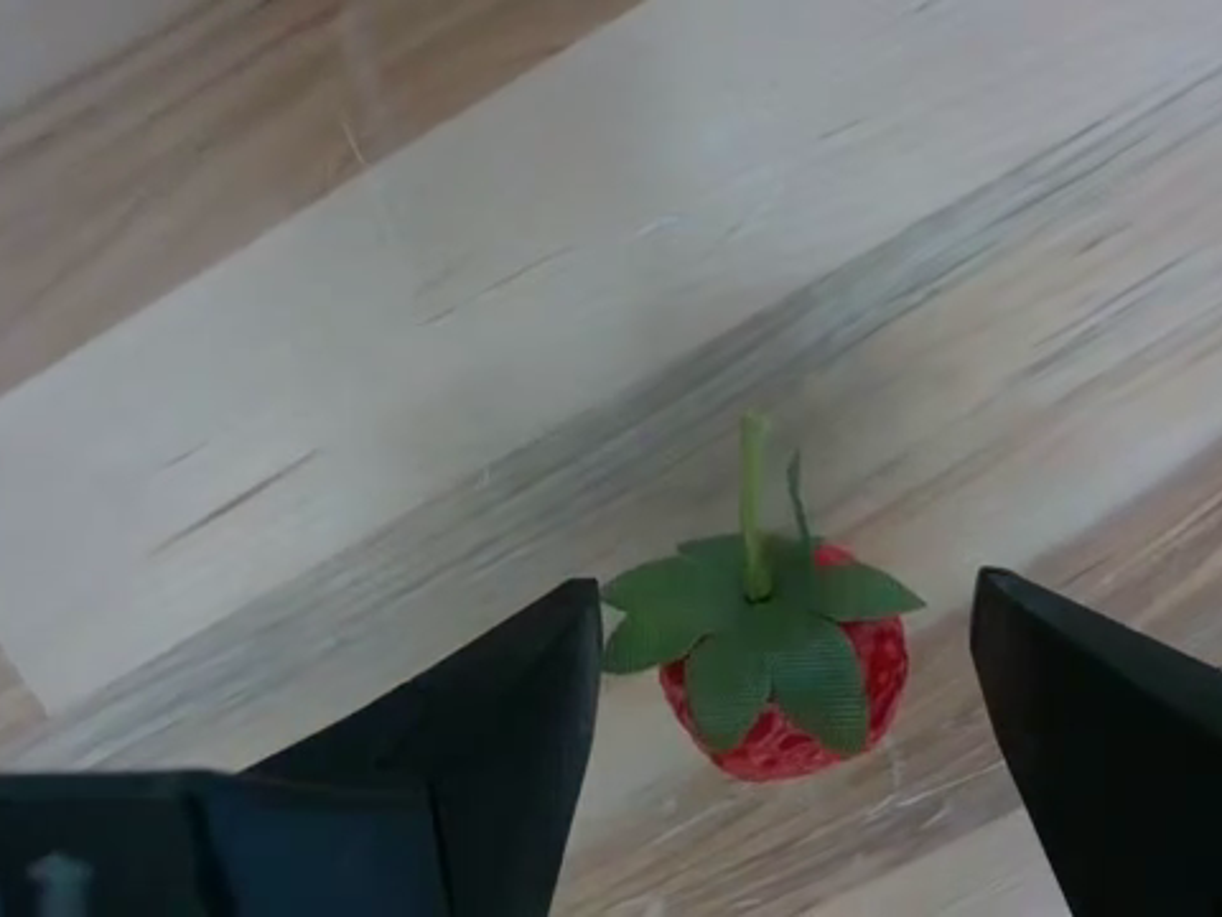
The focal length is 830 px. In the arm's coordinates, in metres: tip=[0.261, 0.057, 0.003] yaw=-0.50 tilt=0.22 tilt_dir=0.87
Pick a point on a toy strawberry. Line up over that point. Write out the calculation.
Toy strawberry: at (770, 676)
Where the gripper would land: (781, 611)
Offset right in the image ≈ -0.002 m
Offset up in the image ≈ -0.007 m
Image right, in the arm's axes = (cos(yaw), sin(yaw)) = (cos(-0.50), sin(-0.50)) = (0.878, -0.479)
Image up, in the arm's axes = (-sin(yaw), cos(yaw)) = (0.479, 0.878)
Move = offset right × image right + offset up × image up = -0.002 × (0.878, -0.479) + (-0.007) × (0.479, 0.878) = (-0.005, -0.005) m
Goal = tip + move = (0.261, 0.057) + (-0.005, -0.005) = (0.256, 0.052) m
Distance to move = √((-0.005)² + (-0.005)²) = 0.007 m
Lined up before moving (within 0.02 m)? 0.007 < 0.02, so yes
